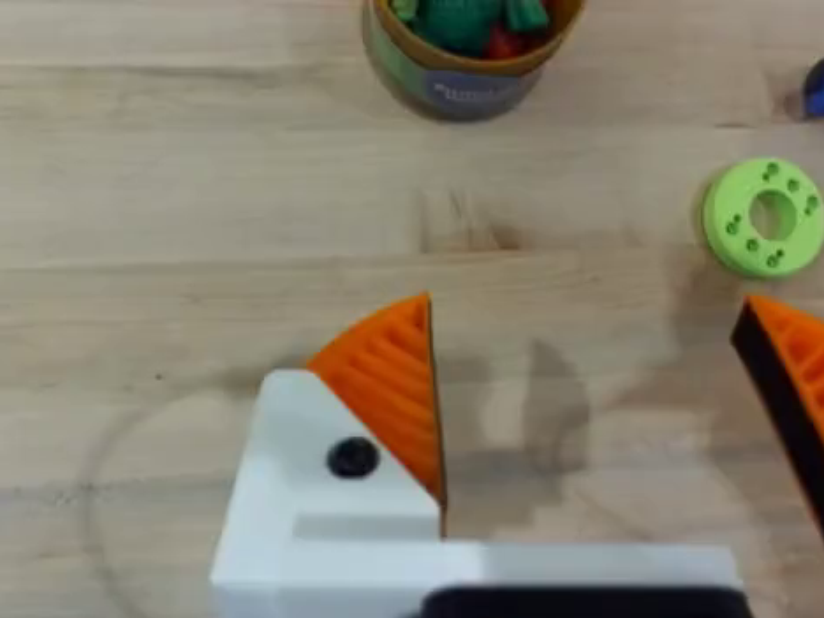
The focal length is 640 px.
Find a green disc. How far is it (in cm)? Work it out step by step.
Pixel: (768, 182)
Opposite edges: (765, 159), (765, 277)
Size in the image = 277 - 159 = 118 px
Actual size: about 8.6 cm
Distance = focal length * actual size / size in the image = 640 * 8.6 / 118 = 46.6 cm
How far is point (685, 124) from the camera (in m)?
0.487
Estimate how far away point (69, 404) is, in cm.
43.0
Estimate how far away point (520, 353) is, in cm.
47.7
